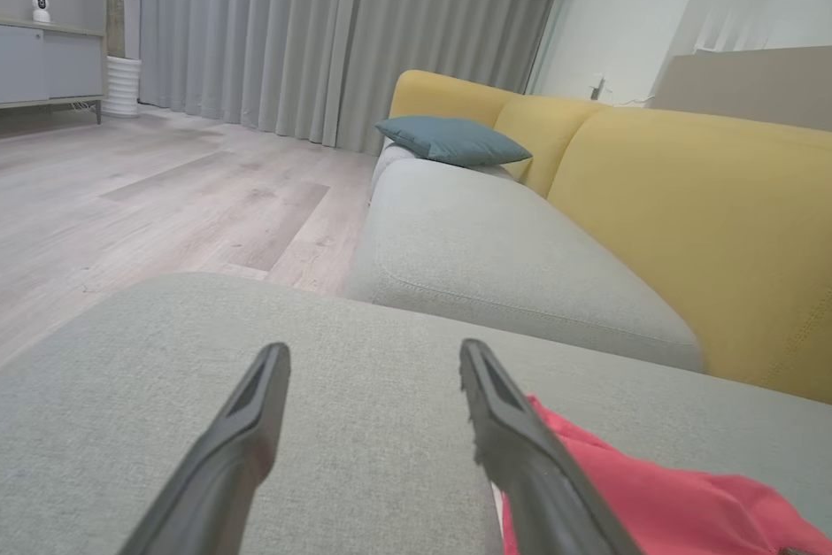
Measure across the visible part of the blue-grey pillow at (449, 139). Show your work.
True size ≈ 65.8 cm
Endpoints: (375, 125), (531, 156)
Apparent size = √((531 − 375)² + (156 − 125)²) = 159 px
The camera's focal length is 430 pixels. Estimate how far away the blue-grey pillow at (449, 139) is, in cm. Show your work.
Depth = focal length × true size ÷ apparent size = 430 × 65.8 ÷ 159 = 177.9 cm
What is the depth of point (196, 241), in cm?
139.5
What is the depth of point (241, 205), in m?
1.789
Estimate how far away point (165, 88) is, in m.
3.488
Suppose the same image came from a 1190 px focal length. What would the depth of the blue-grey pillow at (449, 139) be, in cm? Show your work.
Depth = focal length × true size ÷ apparent size = 1190 × 65.8 ÷ 159 = 492.5 cm
